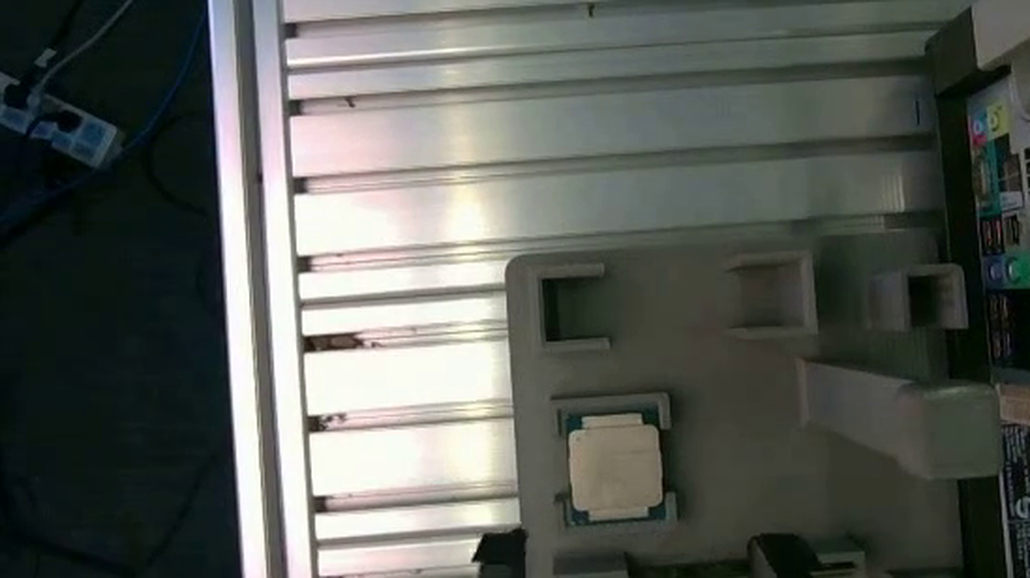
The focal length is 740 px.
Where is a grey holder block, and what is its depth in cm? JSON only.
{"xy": [937, 426], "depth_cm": 22.9}
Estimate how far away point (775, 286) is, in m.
0.37
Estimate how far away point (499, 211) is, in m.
0.37
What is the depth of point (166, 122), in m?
1.17
